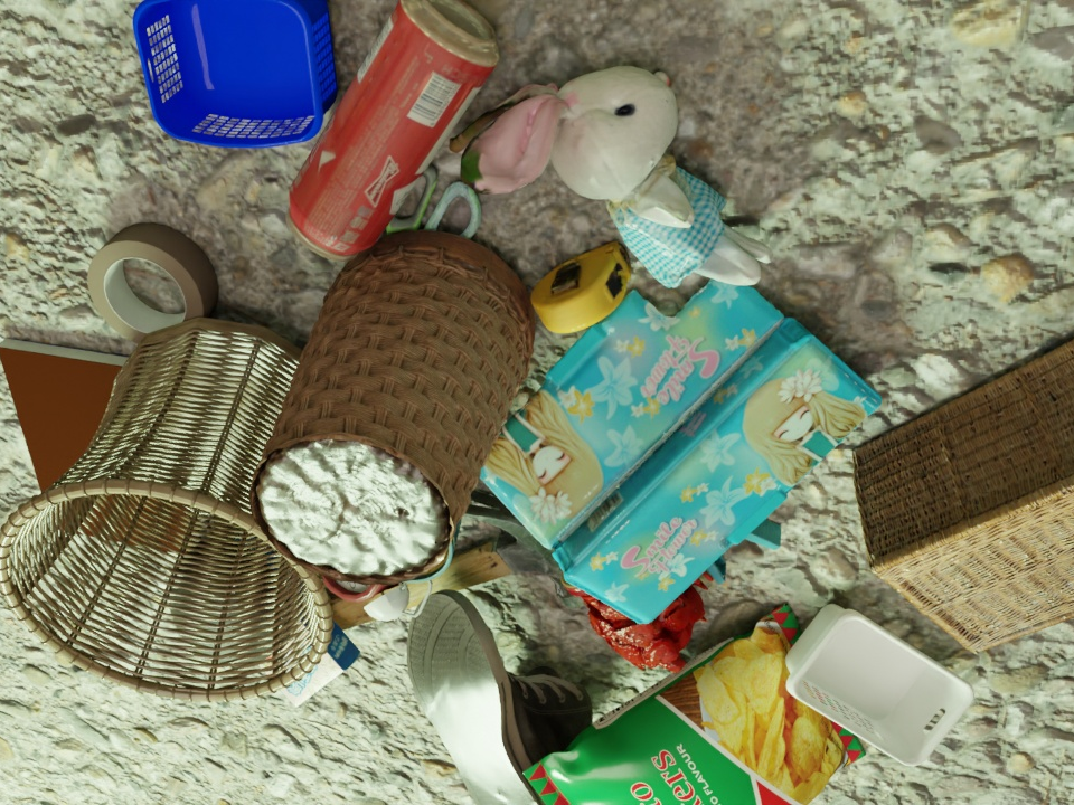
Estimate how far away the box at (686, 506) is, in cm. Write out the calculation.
Opposite edges: (559, 568), (802, 324)
True size ≈ 23.2 cm
Apparent size = √((802 - 559)² + (568 - 324)²) = 344 px
Focal length ≈ 1030 px
Depth = focal length × true size / apparent size = 1030 × 23.2 / 344 = 69.5 cm
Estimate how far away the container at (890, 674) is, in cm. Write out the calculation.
Opposite edges: (799, 635), (948, 731)
True size ≈ 13.8 cm
Apparent size = √((948 - 799)² + (731 - 635)²) = 177 px
Depth = focal length × true size / apparent size = 1030 × 13.8 / 177 = 80.3 cm
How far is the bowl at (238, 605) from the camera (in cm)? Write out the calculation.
Opposite edges: (253, 536), (253, 671)
True size ≈ 11.9 cm
Apparent size = 671 - 536 = 135 px
Depth = focal length × true size / apparent size = 1030 × 11.9 / 135 = 90.8 cm
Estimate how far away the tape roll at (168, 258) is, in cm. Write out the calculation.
Opposite edges: (90, 298), (208, 256)
True size ≈ 9.5 cm
Apparent size = √((208 - 90)² + (298 - 256)²) = 125 px
Depth = focal length × true size / apparent size = 1030 × 9.5 / 125 = 78.3 cm
